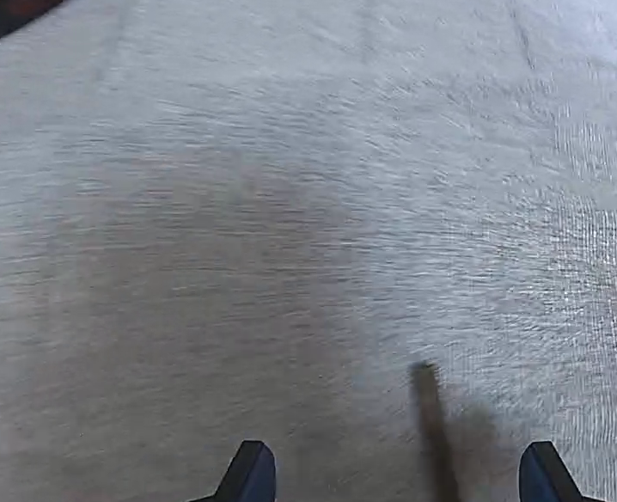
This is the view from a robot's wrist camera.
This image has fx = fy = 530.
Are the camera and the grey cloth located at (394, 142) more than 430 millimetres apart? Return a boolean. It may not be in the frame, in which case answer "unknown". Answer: False
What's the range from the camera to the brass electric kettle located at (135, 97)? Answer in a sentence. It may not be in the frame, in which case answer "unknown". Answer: unknown
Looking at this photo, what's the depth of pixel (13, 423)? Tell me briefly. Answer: About 141 millimetres from the camera.
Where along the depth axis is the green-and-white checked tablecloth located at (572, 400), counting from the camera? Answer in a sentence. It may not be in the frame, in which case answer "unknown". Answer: unknown
